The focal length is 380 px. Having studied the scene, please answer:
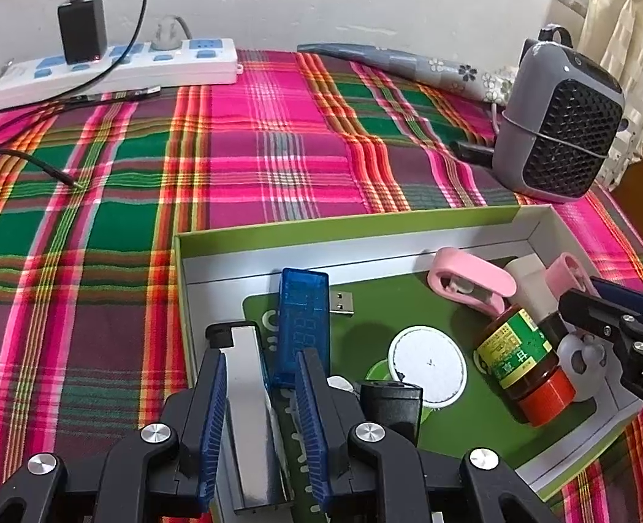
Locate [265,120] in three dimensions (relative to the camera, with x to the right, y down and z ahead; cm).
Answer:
(-4.2, -11.4, 28.8)

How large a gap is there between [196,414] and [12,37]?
617 mm

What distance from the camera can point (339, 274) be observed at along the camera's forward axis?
0.631 feet

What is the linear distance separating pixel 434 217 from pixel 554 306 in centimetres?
8.9

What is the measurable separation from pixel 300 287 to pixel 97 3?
32.8cm

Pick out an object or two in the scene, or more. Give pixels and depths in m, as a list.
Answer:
- silver block (249, 428): 0.126 m
- power strip (121, 73): 0.278 m
- blue USB stick (301, 318): 0.155 m
- green-sided box (350, 227): 0.178 m
- white disc (427, 368): 0.133 m
- brown bottle (518, 348): 0.153 m

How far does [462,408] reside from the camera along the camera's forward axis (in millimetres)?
159

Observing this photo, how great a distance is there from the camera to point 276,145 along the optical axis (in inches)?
9.92

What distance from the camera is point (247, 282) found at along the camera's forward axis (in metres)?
0.18

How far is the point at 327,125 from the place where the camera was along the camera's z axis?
299 mm

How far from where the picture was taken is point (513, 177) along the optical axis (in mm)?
273

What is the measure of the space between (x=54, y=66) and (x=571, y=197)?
50.7cm

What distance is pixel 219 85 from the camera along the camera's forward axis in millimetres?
319

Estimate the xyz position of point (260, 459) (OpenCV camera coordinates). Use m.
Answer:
(-0.019, 0.070, 0.119)

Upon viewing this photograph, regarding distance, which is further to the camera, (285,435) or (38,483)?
(285,435)

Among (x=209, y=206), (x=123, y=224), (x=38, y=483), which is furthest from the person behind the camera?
(x=209, y=206)

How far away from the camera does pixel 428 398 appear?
12.5cm

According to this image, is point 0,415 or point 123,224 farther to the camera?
point 123,224
